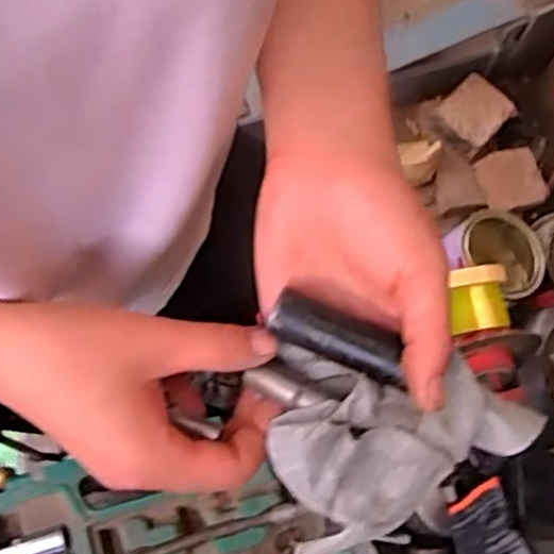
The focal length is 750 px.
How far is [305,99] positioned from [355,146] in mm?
30

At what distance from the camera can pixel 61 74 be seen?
229 millimetres

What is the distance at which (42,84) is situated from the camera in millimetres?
227

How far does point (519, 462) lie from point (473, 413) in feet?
0.84

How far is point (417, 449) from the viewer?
12.59 inches

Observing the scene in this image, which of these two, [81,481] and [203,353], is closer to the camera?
[203,353]

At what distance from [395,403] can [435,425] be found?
0.02 meters

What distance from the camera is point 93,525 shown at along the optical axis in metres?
0.53

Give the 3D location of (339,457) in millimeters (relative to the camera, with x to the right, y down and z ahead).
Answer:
(25, 74, 311)

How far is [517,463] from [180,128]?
1.285 feet

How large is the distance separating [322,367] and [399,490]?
6.4 centimetres

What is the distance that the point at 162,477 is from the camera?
1.037 ft

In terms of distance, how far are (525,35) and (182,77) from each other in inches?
51.33

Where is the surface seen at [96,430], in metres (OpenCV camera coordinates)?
(-0.074, 0.063, 0.307)

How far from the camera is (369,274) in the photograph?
0.32 m

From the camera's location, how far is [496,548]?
54.3 centimetres

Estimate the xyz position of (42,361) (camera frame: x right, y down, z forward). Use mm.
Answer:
(-97, 35, 309)

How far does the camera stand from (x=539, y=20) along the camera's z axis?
139.0 centimetres

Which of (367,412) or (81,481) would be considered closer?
(367,412)

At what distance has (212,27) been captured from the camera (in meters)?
0.25
